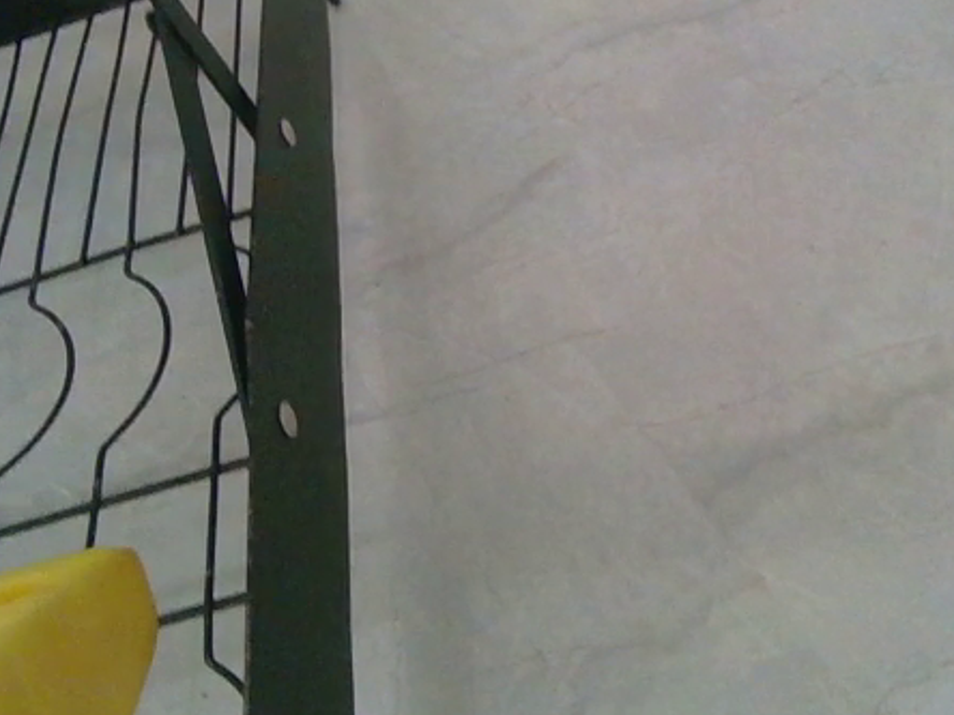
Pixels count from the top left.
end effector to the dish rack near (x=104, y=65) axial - 32 cm
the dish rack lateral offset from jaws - left: 21 cm
